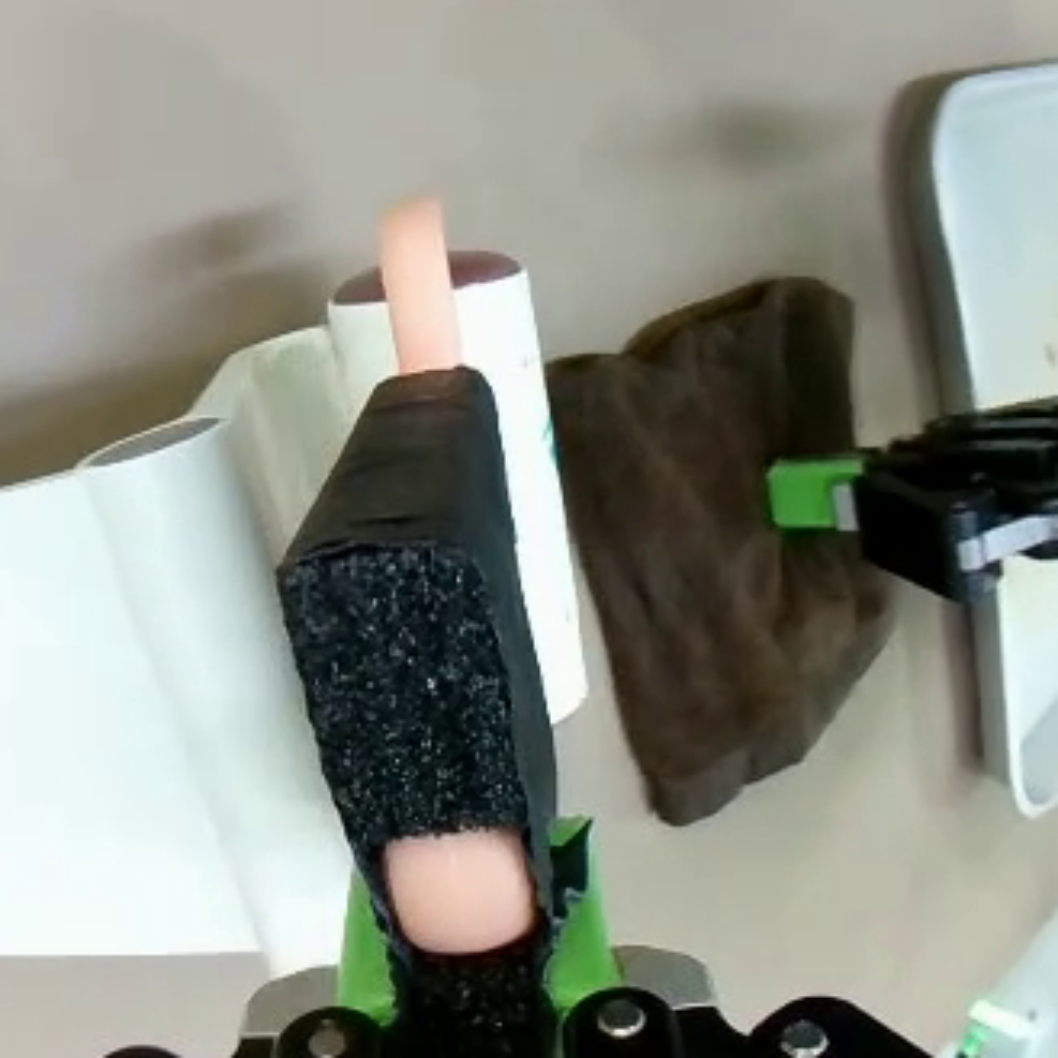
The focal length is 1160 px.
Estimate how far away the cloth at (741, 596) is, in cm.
40.3
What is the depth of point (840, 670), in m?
0.425
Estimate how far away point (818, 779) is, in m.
0.453
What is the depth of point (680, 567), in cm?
36.5
